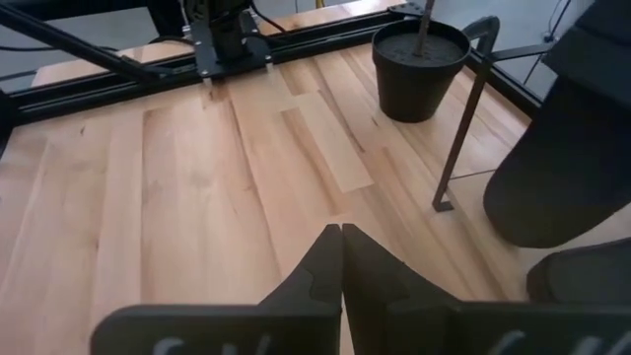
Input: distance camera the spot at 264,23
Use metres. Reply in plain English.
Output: From where the picture was taken, the spot at 264,23 is about 0.638 m away.
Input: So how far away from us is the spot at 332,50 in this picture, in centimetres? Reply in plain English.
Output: Looking through the camera, the spot at 332,50 is about 59.0 cm away.
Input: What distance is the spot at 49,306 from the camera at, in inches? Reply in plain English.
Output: The spot at 49,306 appears at a camera distance of 12.3 in.
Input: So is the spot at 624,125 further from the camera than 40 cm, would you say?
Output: No.
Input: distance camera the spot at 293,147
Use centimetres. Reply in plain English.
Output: The spot at 293,147 sits 43.4 cm from the camera.
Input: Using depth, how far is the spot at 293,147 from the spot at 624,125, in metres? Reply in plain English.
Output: The real-world distance between the spot at 293,147 and the spot at 624,125 is approximately 0.324 m.
